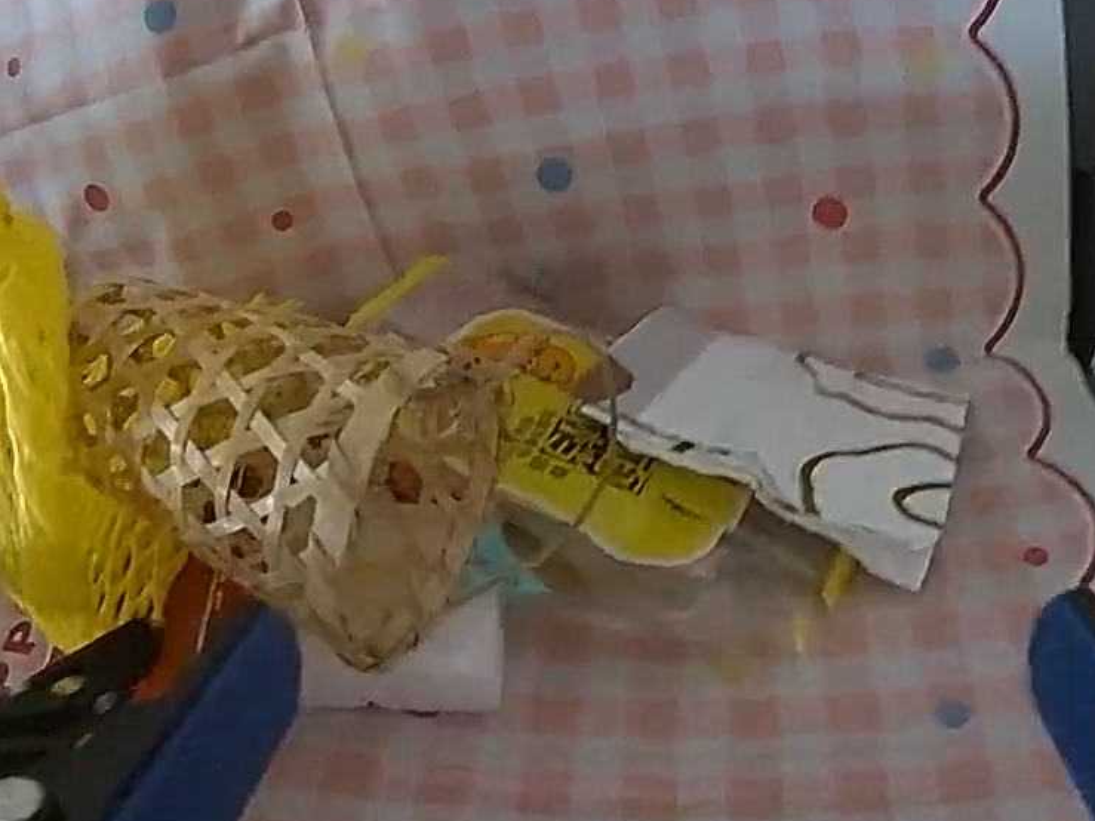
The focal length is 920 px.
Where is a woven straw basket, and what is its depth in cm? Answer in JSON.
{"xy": [329, 469], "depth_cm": 19.0}
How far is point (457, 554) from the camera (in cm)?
24.6
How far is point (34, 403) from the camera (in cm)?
20.1
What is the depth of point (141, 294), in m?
0.242
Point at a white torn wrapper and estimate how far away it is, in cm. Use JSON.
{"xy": [848, 455], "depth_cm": 31.4}
